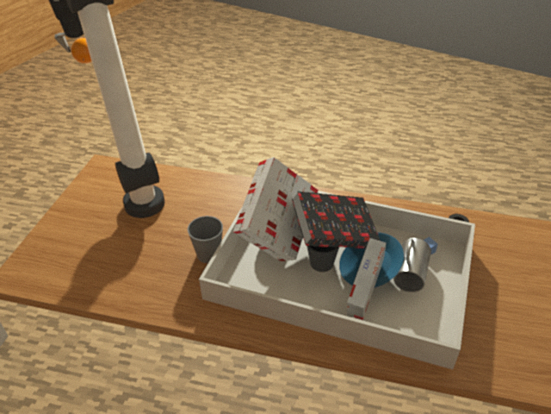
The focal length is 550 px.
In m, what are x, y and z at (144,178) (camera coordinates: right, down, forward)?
(-0.359, -0.079, 1.491)

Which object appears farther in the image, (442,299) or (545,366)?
(442,299)

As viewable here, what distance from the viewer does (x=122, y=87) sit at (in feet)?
4.506

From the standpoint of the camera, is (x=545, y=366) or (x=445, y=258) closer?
(x=545, y=366)

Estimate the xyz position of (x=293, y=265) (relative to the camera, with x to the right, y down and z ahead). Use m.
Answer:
(0.046, 0.151, 1.416)

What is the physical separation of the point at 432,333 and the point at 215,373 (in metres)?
1.227

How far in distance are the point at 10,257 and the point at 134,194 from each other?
36.3 cm

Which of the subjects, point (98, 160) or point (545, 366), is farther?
point (98, 160)

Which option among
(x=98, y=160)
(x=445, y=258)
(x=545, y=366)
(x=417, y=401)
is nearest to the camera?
(x=545, y=366)

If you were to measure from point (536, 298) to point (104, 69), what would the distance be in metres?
1.193

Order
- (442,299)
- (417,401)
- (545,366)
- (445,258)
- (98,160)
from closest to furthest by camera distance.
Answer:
(545,366) < (442,299) < (445,258) < (98,160) < (417,401)

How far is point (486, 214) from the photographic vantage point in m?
1.552

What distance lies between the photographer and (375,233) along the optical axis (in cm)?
138.2

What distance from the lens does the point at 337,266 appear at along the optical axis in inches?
55.46

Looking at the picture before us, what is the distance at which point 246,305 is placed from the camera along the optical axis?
4.249ft

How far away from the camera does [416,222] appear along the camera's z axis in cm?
147.0

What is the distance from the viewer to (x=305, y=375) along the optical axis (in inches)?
87.81

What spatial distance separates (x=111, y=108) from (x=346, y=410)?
144.6cm

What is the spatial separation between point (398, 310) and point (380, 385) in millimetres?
1015

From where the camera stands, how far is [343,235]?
4.350ft

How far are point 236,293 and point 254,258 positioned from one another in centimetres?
17.6

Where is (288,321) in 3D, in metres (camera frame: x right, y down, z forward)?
(0.031, 0.267, 1.277)

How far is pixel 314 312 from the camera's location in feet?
4.011
